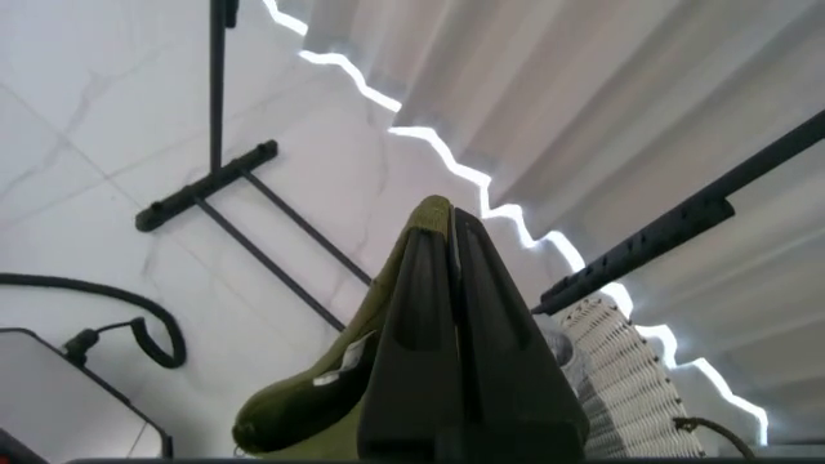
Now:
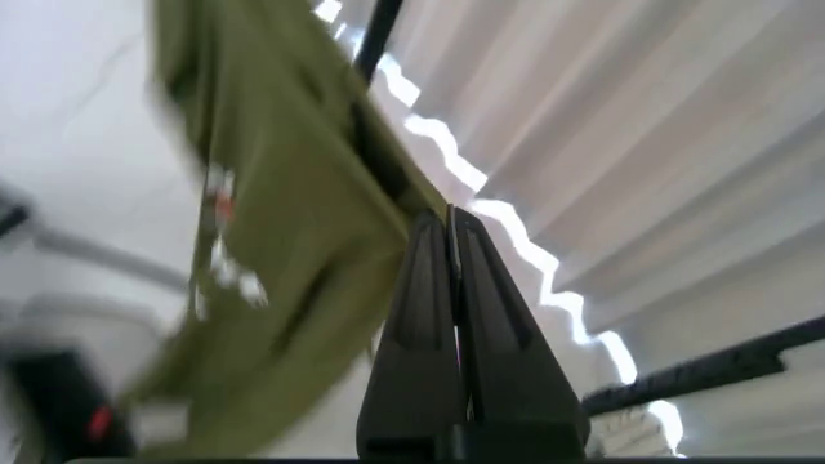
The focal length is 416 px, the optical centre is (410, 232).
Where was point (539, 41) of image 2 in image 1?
out of view
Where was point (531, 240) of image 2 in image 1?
[459, 161]
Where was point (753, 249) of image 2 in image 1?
[669, 116]
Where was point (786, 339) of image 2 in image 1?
[730, 181]
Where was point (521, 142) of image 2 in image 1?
[427, 57]
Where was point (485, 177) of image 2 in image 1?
[399, 104]
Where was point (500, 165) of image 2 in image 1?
[410, 91]
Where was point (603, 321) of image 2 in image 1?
[545, 223]
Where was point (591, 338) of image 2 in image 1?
[537, 240]
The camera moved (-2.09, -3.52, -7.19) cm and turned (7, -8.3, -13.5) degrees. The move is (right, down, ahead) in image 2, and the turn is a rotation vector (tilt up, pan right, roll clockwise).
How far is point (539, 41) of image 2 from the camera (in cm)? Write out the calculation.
Match in image 1: out of view, so can't triangulate
Depth ≈ 120.9 cm
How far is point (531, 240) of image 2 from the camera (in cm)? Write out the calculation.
Match in image 1: (459, 161)
Lens distortion: small
Without the rotation = (459, 161) rotated by (-7, 8.3, 13.5) degrees = (530, 232)
Parallax in y = 232 - 240 = -8 px, too small to triangulate
Depth ≈ 145.6 cm
